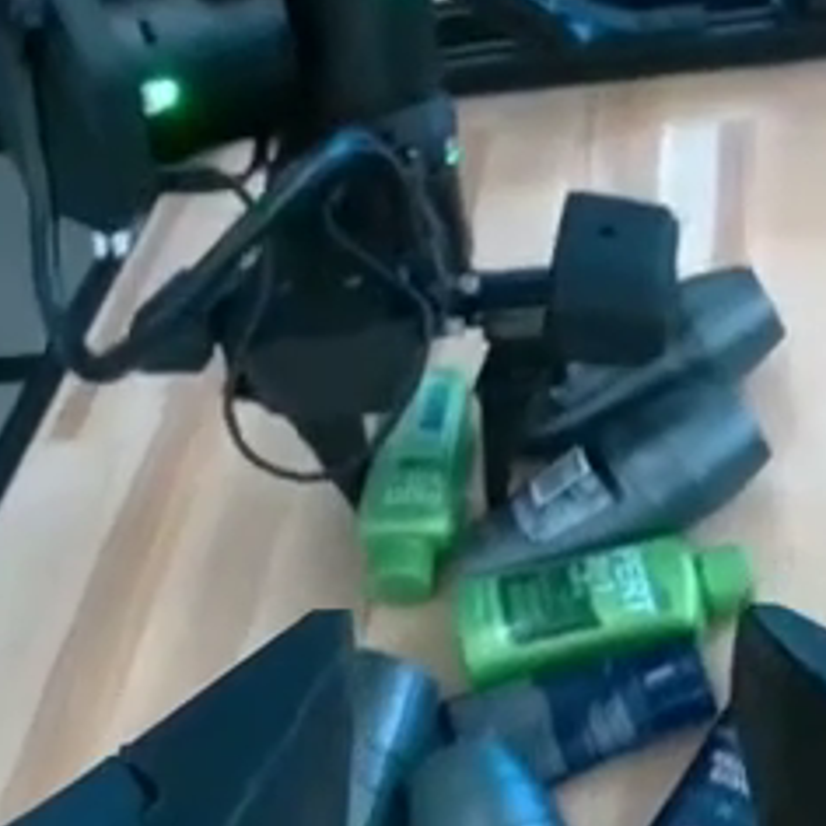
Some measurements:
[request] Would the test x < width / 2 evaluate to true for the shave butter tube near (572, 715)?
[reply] no
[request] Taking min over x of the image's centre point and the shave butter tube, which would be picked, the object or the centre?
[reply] the centre
